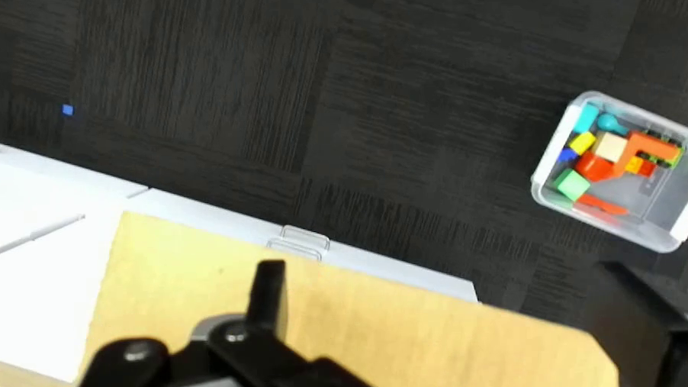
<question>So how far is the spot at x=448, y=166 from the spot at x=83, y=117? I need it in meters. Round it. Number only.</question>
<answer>0.92</answer>
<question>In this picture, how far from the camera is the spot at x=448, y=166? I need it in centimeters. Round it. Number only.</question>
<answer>134</answer>
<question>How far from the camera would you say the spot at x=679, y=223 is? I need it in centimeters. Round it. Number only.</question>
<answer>118</answer>
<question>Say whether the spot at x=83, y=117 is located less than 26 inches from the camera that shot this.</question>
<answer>no</answer>
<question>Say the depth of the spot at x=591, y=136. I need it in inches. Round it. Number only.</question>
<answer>50</answer>
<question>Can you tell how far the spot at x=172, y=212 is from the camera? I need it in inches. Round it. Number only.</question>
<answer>46</answer>
